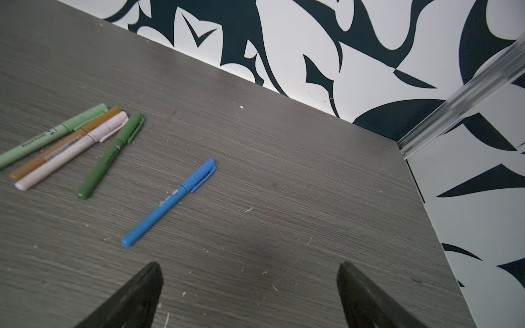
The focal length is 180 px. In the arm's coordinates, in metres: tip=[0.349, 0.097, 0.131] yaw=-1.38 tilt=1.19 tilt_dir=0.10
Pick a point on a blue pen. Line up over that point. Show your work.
Blue pen: at (197, 178)
Going straight down, the gripper lands at: (220, 302)
Offset right in the picture ≈ -0.045 m
Offset up in the picture ≈ 0.126 m
Picture right, in the arm's axes = (cos(yaw), sin(yaw)) = (cos(-1.38), sin(-1.38)) = (0.190, -0.982)
Picture up, in the arm's axes = (-sin(yaw), cos(yaw)) = (0.982, 0.190)
Move = offset right × picture right + offset up × picture up = -0.045 × (0.190, -0.982) + 0.126 × (0.982, 0.190) = (0.115, 0.068) m
New position = tip + move = (0.349, 0.097) + (0.115, 0.068) = (0.464, 0.165) m
Distance to move = √(0.115² + 0.068²) = 0.134 m
Lined up before the move (within 0.02 m)? 0.134 ≥ 0.02, so no
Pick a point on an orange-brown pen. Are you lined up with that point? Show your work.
Orange-brown pen: at (75, 135)
Going straight down, the gripper lands at: (220, 302)
Offset right in the picture ≈ -0.203 m
Offset up in the picture ≈ 0.158 m
Picture right, in the arm's axes = (cos(yaw), sin(yaw)) = (cos(-1.38), sin(-1.38)) = (0.190, -0.982)
Picture up, in the arm's axes = (-sin(yaw), cos(yaw)) = (0.982, 0.190)
Move = offset right × picture right + offset up × picture up = -0.203 × (0.190, -0.982) + 0.158 × (0.982, 0.190) = (0.117, 0.229) m
New position = tip + move = (0.349, 0.097) + (0.117, 0.229) = (0.466, 0.326) m
Distance to move = √(0.117² + 0.229²) = 0.257 m
Lined up (within 0.02 m)? 0.257 ≥ 0.02, so no
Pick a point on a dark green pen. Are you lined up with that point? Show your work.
Dark green pen: at (130, 129)
Going straight down, the gripper lands at: (220, 302)
Offset right in the picture ≈ -0.149 m
Offset up in the picture ≈ 0.187 m
Picture right, in the arm's axes = (cos(yaw), sin(yaw)) = (cos(-1.38), sin(-1.38)) = (0.190, -0.982)
Picture up, in the arm's axes = (-sin(yaw), cos(yaw)) = (0.982, 0.190)
Move = offset right × picture right + offset up × picture up = -0.149 × (0.190, -0.982) + 0.187 × (0.982, 0.190) = (0.155, 0.182) m
New position = tip + move = (0.349, 0.097) + (0.155, 0.182) = (0.504, 0.279) m
Distance to move = √(0.155² + 0.182²) = 0.239 m
Lined up (within 0.02 m)? 0.239 ≥ 0.02, so no
